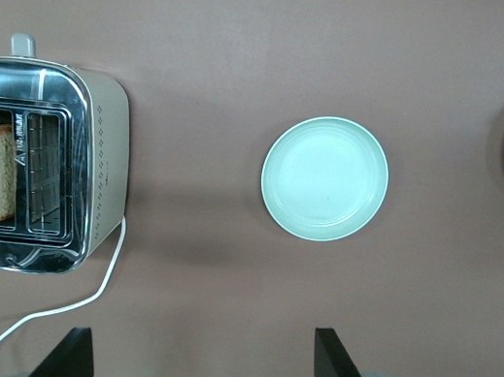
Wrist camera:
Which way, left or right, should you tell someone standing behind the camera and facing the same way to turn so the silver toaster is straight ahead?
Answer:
left
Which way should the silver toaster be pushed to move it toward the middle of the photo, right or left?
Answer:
right
